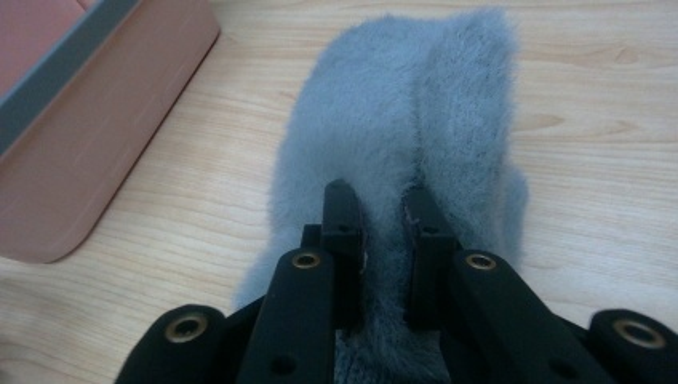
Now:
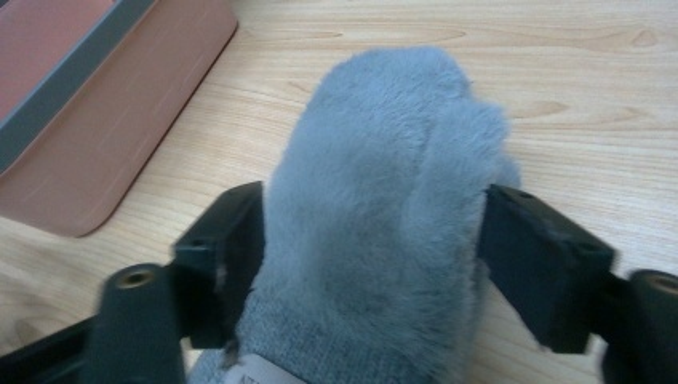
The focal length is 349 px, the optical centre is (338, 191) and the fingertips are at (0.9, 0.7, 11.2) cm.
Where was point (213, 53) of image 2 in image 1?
[195, 60]
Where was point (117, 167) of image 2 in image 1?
[96, 182]
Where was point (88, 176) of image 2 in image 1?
[63, 195]
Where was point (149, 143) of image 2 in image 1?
[129, 156]
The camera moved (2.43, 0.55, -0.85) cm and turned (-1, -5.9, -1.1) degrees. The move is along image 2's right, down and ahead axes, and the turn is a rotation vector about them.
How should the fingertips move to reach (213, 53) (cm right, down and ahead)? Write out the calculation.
Match in image 1: (195, 60)
Lens distortion: small
Without the rotation = (195, 60) rotated by (1, 5.9, 1.1) degrees = (237, 55)
Parallax in x = 237 - 213 = 24 px
Pixels from centre = 237 - 338 = -101 px
Depth = (focal length × move right - pixels from centre × move ahead) / parallax = (349 × 2.43 - (-101) × (-0.85)) / 24 = (848.07 - 85.85) / 24 = 762.22 / 24 = 31.8 cm
Right of the camera ≈ -11.5 cm
Down from the camera ≈ -12.7 cm
From the fingertips = (right, down, depth) - fingertips = (-11.5, -12.7, 31.8) - (0.9, 0.7, 11.2) = (-12.4, -13.4, 20.6) cm
Between the fingers? no
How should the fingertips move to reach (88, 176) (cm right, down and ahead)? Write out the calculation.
Match in image 1: (63, 195)
Lens distortion: small
Without the rotation = (63, 195) rotated by (1, 5.9, 1.1) degrees = (117, 184)
Parallax in x = 117 - 88 = 29 px
Pixels from centre = 117 - 338 = -221 px
Depth = (focal length × move right - pixels from centre × move ahead) / parallax = (349 × 2.43 - (-221) × (-0.85)) / 29 = (848.07 - 187.85) / 29 = 660.22 / 29 = 22.8 cm
Right of the camera ≈ -16.5 cm
Down from the camera ≈ -1.0 cm
From the fingertips = (right, down, depth) - fingertips = (-16.5, -1.0, 22.8) - (0.9, 0.7, 11.2) = (-17.4, -1.7, 11.6) cm
Between the fingers? no
